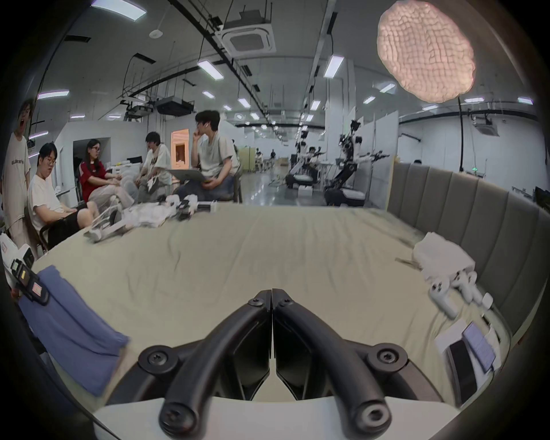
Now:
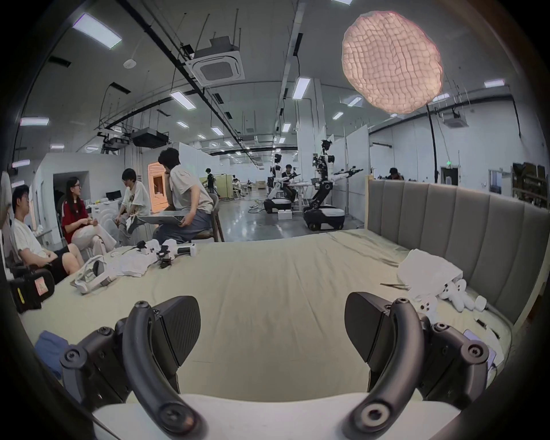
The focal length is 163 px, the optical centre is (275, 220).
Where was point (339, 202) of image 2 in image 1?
[360, 186]
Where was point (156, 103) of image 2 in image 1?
[182, 72]
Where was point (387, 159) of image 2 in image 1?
[415, 152]
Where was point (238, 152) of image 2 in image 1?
[263, 126]
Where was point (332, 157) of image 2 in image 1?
[359, 138]
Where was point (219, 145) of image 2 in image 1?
[244, 118]
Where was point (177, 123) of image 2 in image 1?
[203, 93]
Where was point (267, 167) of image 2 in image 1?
[291, 144]
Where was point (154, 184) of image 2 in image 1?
[176, 152]
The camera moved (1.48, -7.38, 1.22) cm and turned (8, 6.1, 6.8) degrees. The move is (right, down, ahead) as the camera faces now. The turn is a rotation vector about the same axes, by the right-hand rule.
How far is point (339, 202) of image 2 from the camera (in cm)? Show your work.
Match in image 1: (360, 186)
Lens distortion: too large to triangulate
Estimated depth ~ 380.6 cm
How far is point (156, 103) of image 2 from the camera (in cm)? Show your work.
Match in image 1: (182, 72)
Lens distortion: too large to triangulate
Estimated depth ~ 320.3 cm
